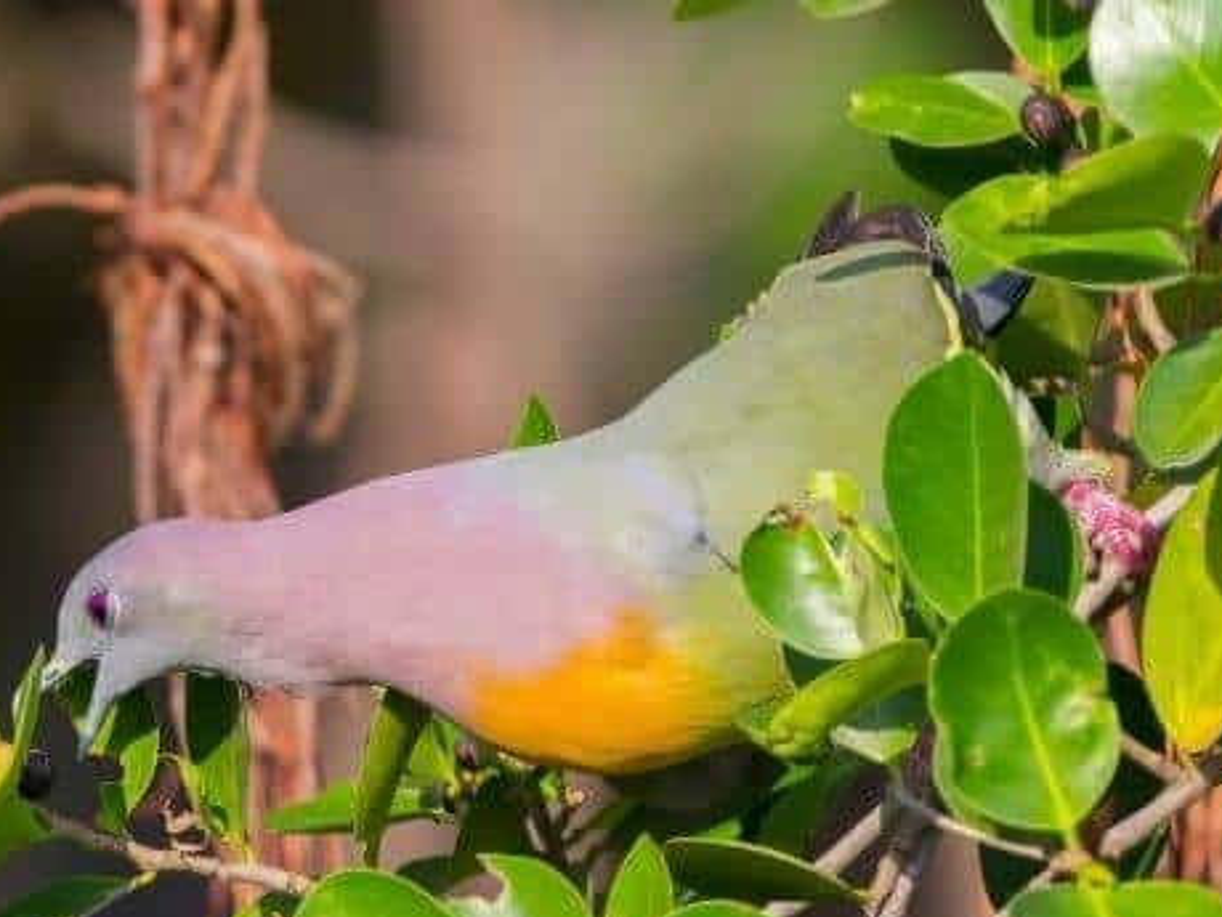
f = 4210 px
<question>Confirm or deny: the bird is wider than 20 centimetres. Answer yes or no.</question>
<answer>No</answer>
